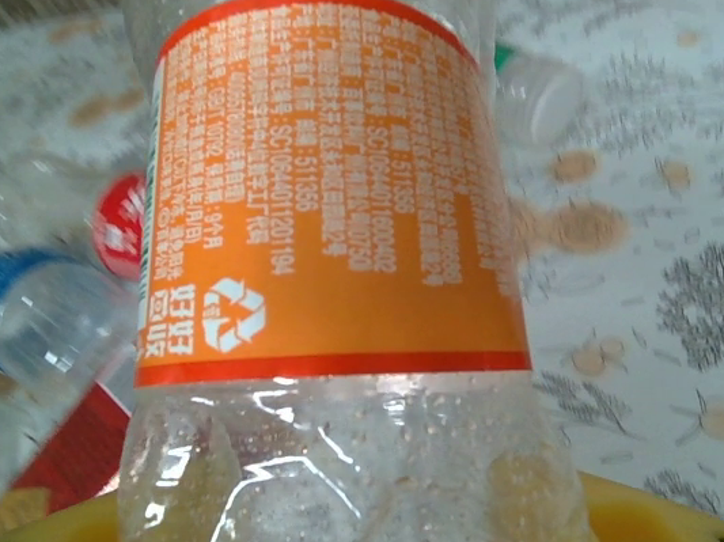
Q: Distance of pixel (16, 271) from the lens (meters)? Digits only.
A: 0.256
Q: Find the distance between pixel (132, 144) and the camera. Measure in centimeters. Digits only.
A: 39.9
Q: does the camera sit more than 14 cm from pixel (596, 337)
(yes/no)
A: yes
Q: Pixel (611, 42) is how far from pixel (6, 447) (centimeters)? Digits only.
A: 40.5
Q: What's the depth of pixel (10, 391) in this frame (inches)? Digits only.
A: 11.7
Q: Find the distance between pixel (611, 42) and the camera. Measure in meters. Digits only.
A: 0.310
